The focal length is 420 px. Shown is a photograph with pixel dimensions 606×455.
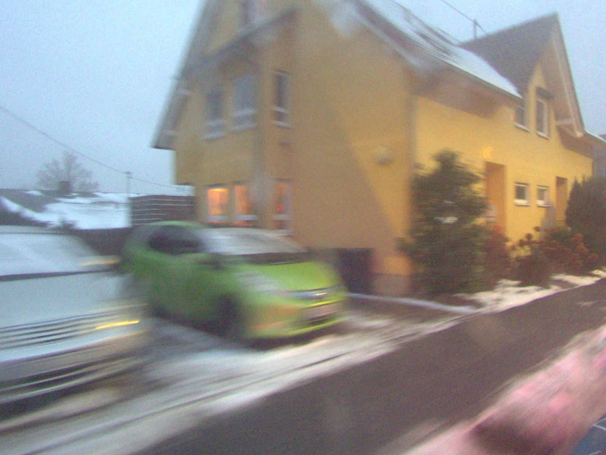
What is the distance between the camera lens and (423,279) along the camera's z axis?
8.63 m

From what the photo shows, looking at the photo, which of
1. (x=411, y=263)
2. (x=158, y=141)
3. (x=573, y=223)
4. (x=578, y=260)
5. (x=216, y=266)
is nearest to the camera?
(x=216, y=266)

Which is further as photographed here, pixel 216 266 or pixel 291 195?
pixel 291 195

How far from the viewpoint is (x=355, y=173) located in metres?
9.55

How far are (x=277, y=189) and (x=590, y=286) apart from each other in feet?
25.1

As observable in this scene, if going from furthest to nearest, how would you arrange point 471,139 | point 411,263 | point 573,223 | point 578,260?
point 573,223 > point 578,260 > point 471,139 > point 411,263

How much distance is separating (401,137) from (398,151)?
11.0 inches

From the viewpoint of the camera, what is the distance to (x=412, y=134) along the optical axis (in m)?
8.57

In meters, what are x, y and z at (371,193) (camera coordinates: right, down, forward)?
(1.47, -0.72, 9.24)

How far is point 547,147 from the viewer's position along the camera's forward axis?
14467mm

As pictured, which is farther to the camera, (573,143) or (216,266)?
(573,143)

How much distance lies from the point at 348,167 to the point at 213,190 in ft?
15.4

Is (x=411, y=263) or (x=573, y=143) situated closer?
(x=411, y=263)

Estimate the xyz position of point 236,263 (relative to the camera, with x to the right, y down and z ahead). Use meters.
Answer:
(-0.82, 0.42, 5.05)

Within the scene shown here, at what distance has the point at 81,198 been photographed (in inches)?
1293

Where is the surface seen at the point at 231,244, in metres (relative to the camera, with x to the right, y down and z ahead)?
(-0.93, 0.22, 5.37)

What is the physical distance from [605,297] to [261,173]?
7653 millimetres

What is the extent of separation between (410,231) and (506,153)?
5604 millimetres

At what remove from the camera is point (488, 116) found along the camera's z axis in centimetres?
1125

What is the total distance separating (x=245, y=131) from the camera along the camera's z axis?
1095 cm

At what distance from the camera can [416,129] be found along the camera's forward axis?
29.0 feet

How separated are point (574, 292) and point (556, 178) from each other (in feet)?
23.5

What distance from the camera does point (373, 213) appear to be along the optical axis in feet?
30.2
